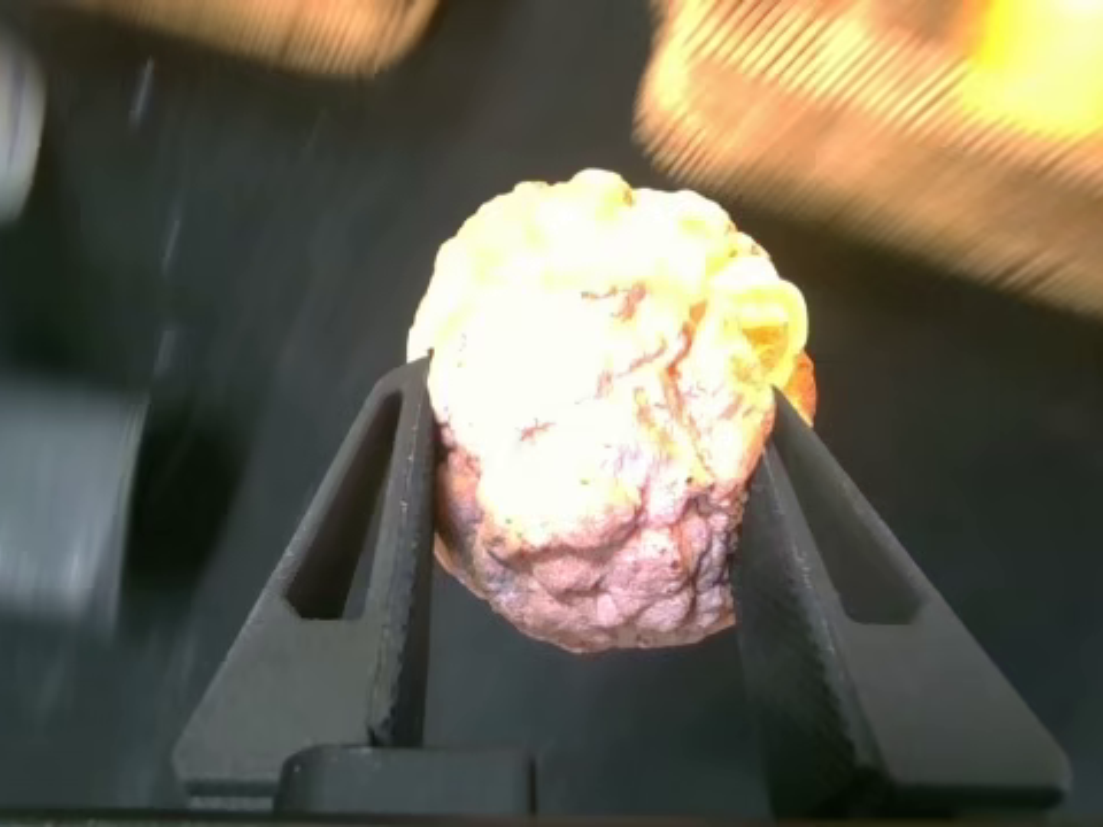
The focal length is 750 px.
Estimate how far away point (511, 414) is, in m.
0.099
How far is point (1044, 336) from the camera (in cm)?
22.3
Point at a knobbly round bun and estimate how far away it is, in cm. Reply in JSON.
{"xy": [610, 329], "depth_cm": 9.7}
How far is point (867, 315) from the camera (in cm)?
22.9
